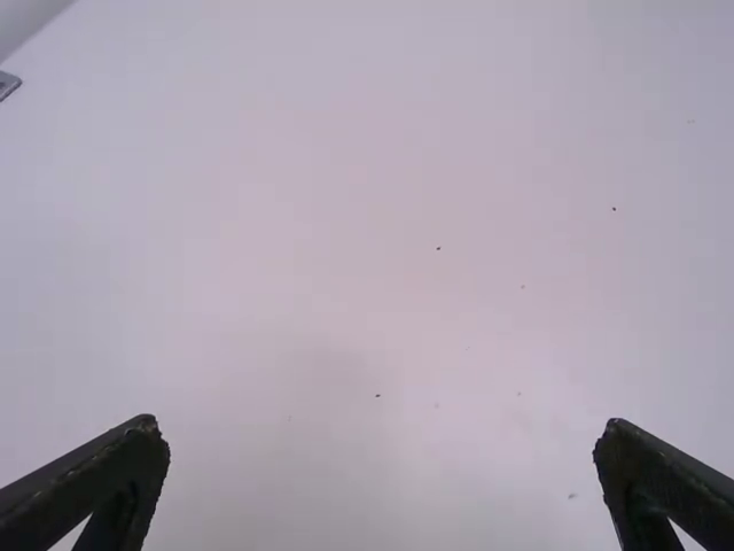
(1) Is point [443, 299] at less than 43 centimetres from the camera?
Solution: yes
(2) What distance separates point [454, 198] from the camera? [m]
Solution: The depth is 0.215 metres.
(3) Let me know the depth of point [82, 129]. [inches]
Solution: Somewhere near 10.2 inches.
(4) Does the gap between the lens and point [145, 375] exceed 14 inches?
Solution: no
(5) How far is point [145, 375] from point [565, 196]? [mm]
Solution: Somewhere around 203 millimetres.
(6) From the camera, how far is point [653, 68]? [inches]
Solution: About 9.7 inches from the camera.
